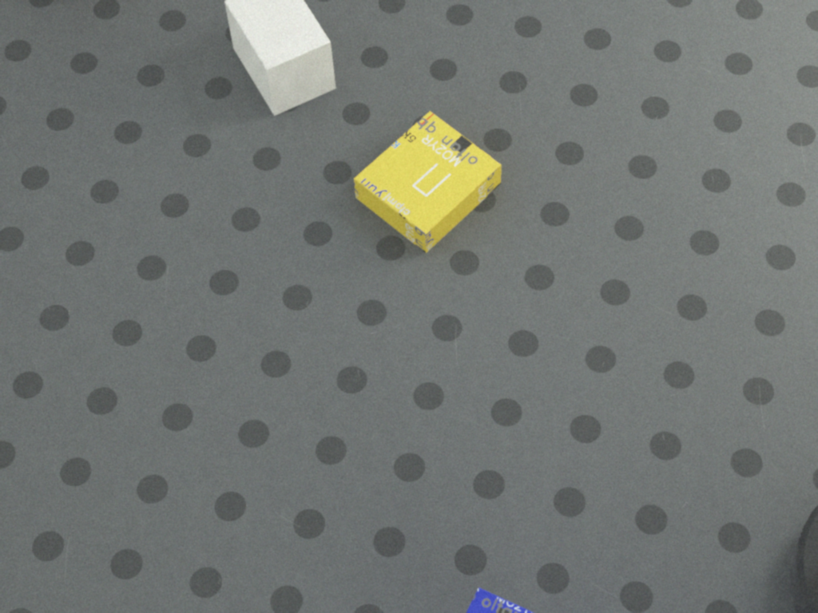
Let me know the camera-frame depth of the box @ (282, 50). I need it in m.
1.29 m
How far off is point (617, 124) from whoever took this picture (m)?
1.32 m
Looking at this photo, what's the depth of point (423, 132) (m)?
1.29 m
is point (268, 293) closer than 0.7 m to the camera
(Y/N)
N
